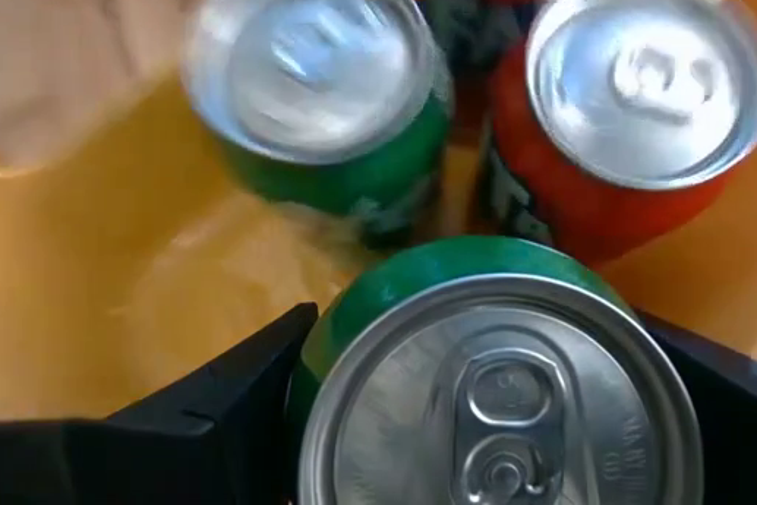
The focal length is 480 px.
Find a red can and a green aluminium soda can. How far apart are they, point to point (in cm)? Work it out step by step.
Red can: pixel (634, 88), depth ≈ 10.1 cm
Green aluminium soda can: pixel (318, 79), depth ≈ 10.9 cm
Gap in the image plane ≈ 7.0 cm
Depth gap = 10.9 − 10.1 = 0.8 cm
Straight-line distance = √(gap in the image plane² + depth gap²) = √(7.0² + 0.8²) = 7.0 cm
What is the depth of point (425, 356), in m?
0.070
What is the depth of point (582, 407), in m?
0.070
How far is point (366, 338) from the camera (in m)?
0.068
